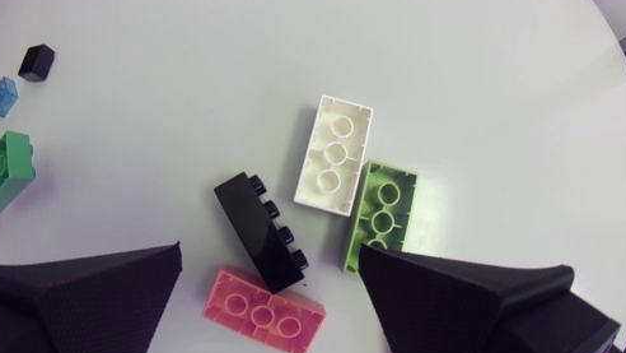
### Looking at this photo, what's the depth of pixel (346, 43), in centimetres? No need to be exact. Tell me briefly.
The range from the camera to pixel (346, 43) is 19 centimetres.

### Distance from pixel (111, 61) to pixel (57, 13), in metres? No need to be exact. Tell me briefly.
Pixel (57, 13) and pixel (111, 61) sit about 0.15 metres from each other.

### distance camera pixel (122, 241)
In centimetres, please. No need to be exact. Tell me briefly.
Pixel (122, 241) lies at roughly 16 centimetres from the camera.

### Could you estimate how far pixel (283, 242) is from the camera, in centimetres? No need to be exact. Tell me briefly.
From the lens, pixel (283, 242) is about 14 centimetres away.

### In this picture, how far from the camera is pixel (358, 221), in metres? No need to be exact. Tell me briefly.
Pixel (358, 221) has a depth from the camera of 0.16 metres.

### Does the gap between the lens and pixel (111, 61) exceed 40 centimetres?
no

